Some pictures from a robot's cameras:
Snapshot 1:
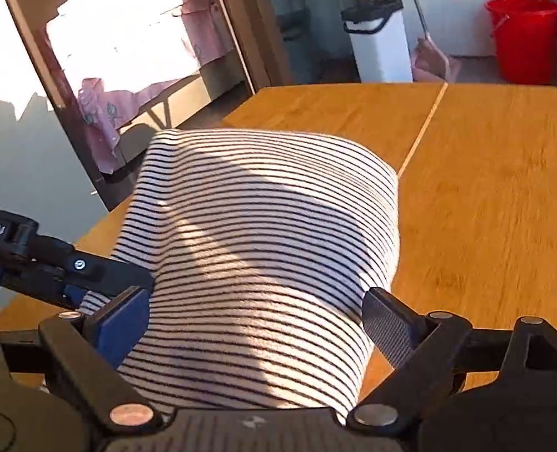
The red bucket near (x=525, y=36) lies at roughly 48.7 inches from the camera.
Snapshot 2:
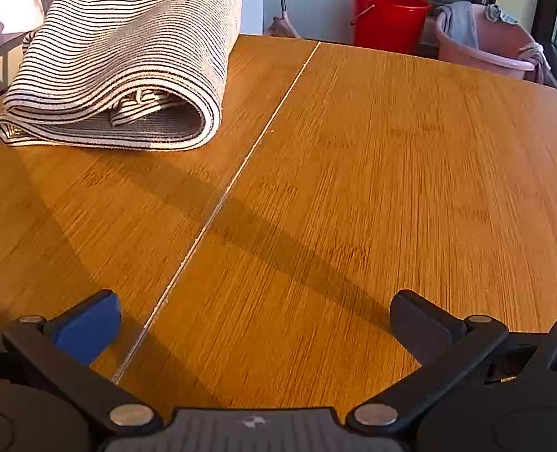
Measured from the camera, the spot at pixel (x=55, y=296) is 6.1 inches away.
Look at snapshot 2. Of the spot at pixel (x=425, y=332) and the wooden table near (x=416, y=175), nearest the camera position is the spot at pixel (x=425, y=332).
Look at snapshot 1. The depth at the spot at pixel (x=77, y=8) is 47.7 inches.
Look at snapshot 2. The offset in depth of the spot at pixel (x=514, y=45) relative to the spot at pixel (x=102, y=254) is 43.9 inches.
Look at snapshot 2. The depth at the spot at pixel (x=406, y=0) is 60.1 inches.
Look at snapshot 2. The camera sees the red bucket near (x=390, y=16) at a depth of 54.6 inches.
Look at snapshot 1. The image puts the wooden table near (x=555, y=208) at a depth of 9.3 inches.
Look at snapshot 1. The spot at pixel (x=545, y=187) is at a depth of 10.0 inches.
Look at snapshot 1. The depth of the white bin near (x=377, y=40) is 55.8 inches.
